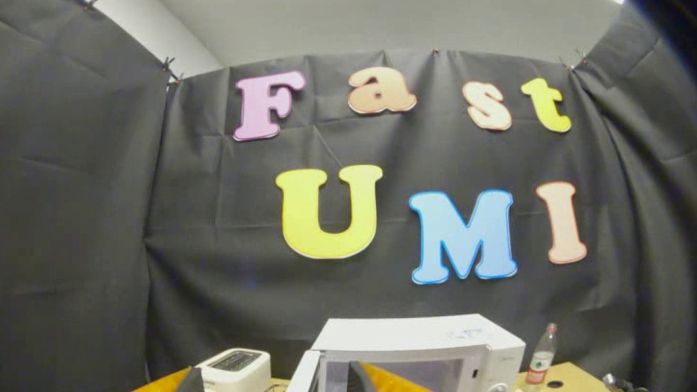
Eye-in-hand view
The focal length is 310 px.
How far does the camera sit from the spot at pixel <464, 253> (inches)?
About 36.2 in.
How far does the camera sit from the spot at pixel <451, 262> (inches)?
About 36.0 in.
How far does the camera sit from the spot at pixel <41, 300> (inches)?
About 17.7 in.
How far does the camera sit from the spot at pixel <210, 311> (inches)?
About 34.1 in.
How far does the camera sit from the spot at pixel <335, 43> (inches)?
About 101.9 in.
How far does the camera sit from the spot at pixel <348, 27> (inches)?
About 93.7 in.
